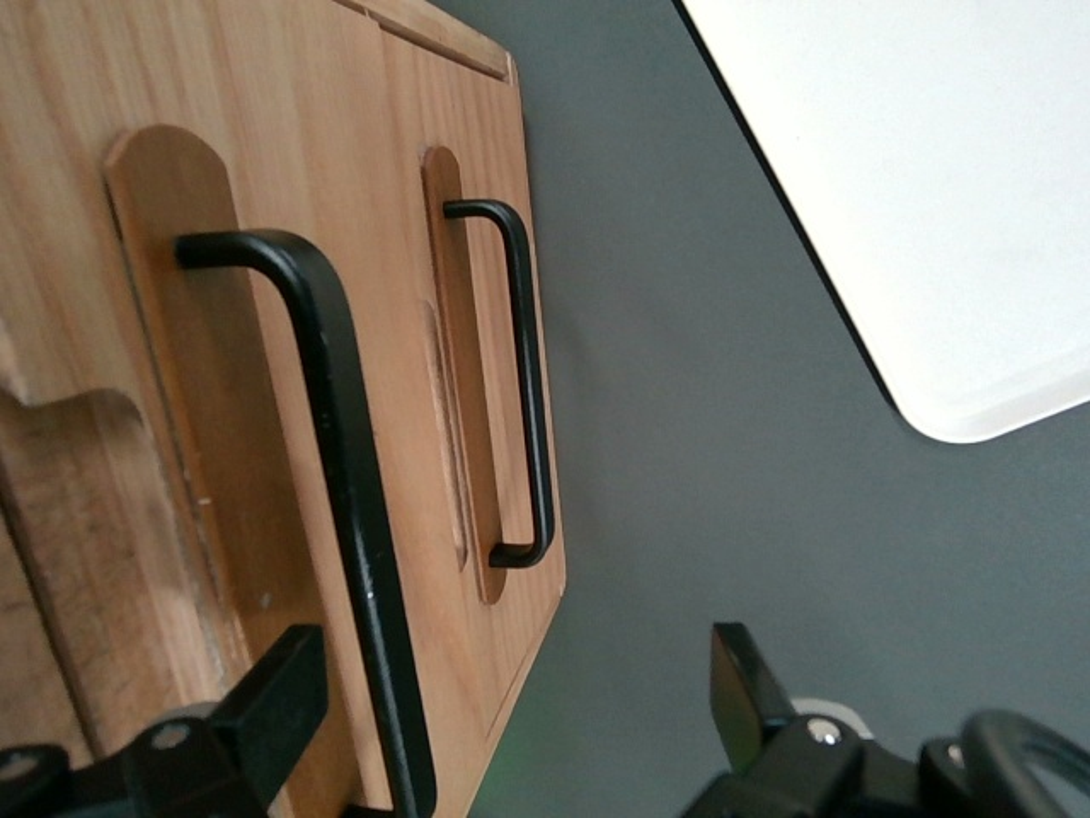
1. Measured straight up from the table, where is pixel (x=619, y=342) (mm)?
Its height is 0 mm.
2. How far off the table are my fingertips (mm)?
The tips are 264 mm up.
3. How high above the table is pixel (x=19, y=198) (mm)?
It's 302 mm up.
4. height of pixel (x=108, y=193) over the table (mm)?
It's 286 mm up.
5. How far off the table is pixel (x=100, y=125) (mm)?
Its height is 284 mm.
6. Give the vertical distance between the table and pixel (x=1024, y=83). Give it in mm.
Its height is 0 mm.
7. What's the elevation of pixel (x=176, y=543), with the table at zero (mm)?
It's 291 mm up.
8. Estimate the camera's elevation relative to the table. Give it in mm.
The camera is at 385 mm.
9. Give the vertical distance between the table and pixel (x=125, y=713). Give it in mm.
It's 311 mm up.
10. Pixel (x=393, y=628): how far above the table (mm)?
Its height is 270 mm.
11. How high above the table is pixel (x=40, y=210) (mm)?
Its height is 300 mm.
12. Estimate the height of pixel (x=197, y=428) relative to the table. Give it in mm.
Its height is 283 mm.
